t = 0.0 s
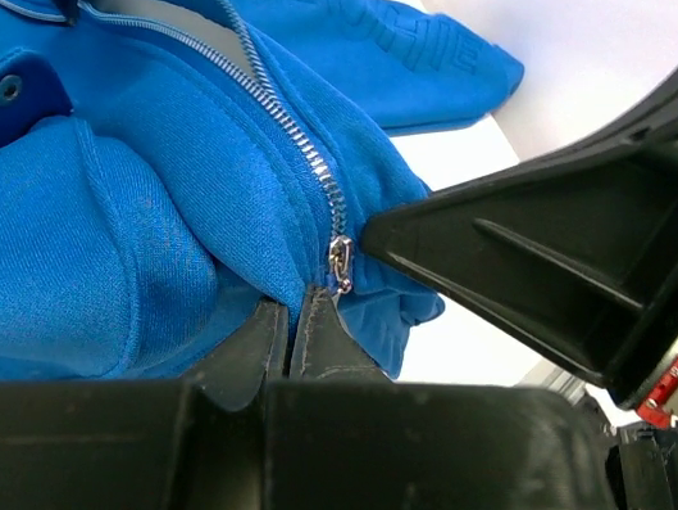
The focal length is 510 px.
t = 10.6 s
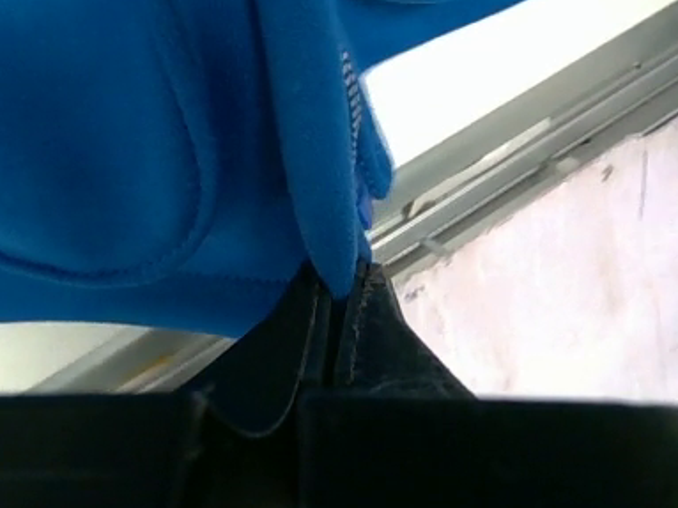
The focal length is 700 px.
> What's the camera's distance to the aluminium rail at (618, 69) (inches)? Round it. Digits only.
11
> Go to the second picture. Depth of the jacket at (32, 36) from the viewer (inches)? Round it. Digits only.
5
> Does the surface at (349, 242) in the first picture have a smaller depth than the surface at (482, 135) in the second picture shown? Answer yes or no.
Yes.
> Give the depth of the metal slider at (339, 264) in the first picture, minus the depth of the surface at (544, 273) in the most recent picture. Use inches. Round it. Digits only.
-5
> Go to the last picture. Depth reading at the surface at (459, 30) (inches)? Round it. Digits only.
9
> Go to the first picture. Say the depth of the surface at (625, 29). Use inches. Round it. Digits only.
22
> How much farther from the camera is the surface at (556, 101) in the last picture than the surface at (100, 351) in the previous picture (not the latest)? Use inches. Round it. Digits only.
5
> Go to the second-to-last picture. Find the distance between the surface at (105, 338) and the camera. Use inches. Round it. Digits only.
5
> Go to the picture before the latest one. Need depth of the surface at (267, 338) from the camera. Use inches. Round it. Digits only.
4
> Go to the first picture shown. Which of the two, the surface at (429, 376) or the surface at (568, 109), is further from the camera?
surface at (568, 109)
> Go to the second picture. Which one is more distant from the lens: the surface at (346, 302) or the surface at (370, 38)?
surface at (370, 38)
